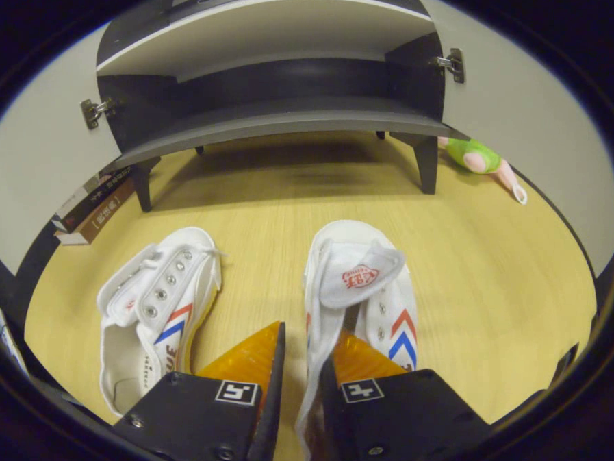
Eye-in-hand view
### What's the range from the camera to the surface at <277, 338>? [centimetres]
Around 12 cm.

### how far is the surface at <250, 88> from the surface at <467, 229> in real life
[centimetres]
Around 50 cm.

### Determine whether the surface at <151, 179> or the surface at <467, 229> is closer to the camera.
The surface at <467, 229>.

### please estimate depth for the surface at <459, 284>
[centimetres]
Around 18 cm.

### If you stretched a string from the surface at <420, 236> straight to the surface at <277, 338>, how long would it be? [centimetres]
Around 20 cm.

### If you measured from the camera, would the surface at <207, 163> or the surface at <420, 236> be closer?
The surface at <420, 236>.

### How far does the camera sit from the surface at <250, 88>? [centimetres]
Around 37 cm.

